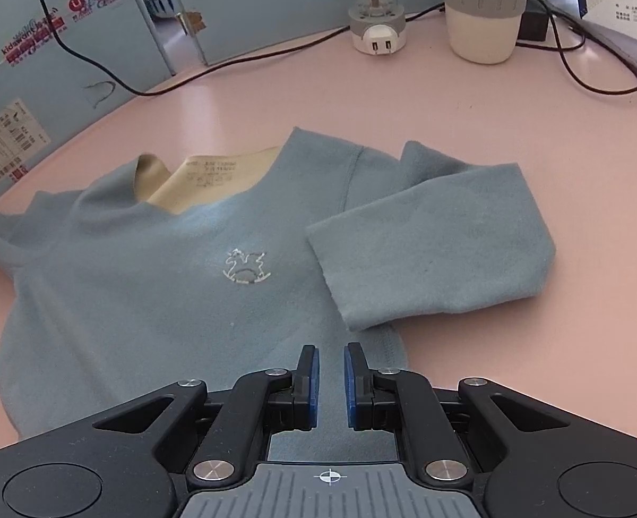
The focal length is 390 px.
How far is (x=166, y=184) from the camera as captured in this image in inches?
11.78

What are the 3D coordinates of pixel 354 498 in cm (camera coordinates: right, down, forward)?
(0.5, 3.5, 5.1)

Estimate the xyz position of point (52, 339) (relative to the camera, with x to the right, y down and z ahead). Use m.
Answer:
(-0.201, 0.060, 0.246)

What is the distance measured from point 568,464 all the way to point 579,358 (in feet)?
0.564

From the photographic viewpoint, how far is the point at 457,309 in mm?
194

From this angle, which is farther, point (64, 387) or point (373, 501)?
point (64, 387)

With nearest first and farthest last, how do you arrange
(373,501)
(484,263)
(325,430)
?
(373,501) < (325,430) < (484,263)

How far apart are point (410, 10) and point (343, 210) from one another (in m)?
0.302

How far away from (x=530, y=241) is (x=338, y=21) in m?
0.329

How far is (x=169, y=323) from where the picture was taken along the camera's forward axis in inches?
9.31

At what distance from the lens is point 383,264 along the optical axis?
8.37 inches

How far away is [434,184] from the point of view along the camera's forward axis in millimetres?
227

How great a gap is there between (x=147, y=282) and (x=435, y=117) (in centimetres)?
25.1

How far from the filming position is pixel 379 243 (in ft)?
0.720

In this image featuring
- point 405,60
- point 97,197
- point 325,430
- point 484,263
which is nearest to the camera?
point 325,430

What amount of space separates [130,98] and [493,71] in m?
0.387

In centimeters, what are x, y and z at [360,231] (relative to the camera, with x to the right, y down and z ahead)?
(2.4, -1.5, 22.5)

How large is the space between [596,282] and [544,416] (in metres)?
0.186

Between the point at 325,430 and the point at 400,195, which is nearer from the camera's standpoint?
the point at 325,430

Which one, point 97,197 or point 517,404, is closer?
point 517,404

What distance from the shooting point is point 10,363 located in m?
0.241

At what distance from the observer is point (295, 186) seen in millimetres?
270

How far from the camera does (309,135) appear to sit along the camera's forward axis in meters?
0.284
